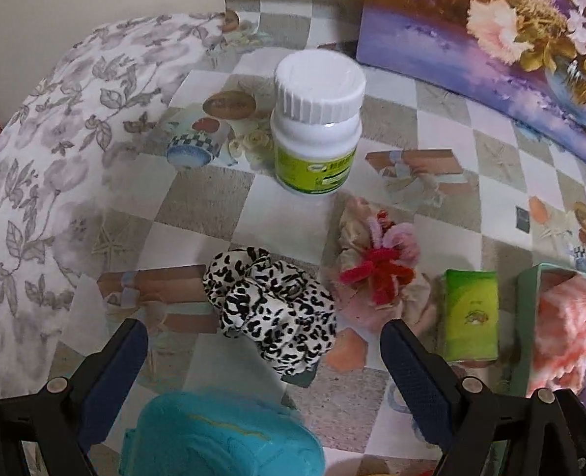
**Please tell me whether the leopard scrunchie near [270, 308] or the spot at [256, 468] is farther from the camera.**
leopard scrunchie near [270, 308]

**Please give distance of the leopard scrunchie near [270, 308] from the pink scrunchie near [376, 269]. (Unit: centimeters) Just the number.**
6.5

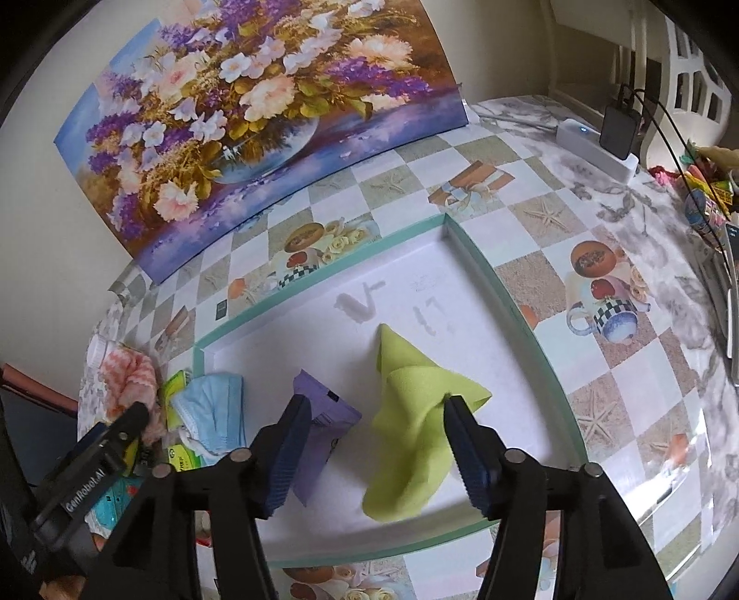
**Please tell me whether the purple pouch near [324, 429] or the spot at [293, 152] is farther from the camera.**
spot at [293, 152]

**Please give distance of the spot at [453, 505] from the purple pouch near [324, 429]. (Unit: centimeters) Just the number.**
10.6

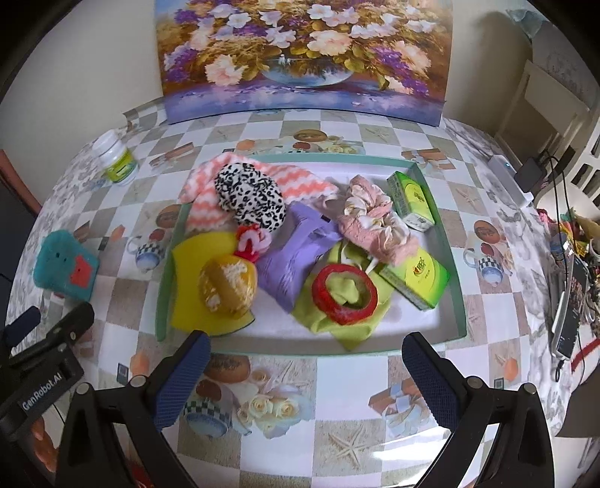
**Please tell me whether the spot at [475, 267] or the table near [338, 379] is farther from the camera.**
spot at [475, 267]

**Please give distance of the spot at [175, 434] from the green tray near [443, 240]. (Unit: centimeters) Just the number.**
34.8

